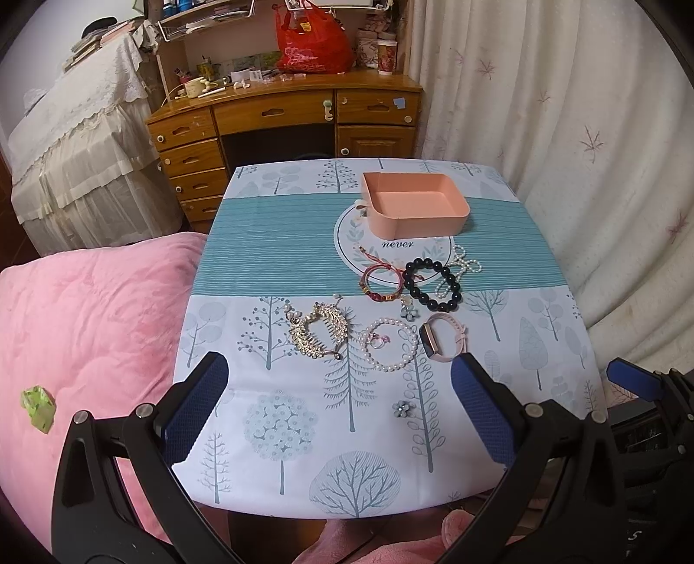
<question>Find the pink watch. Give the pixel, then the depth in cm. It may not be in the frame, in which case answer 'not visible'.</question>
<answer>(445,341), 35.5 cm</answer>
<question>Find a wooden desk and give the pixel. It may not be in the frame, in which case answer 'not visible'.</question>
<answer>(282,113)</answer>
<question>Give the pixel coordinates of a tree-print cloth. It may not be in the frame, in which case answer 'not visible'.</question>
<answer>(278,417)</answer>
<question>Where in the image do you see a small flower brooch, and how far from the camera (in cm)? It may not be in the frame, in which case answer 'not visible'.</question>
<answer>(404,408), 30.4 cm</answer>
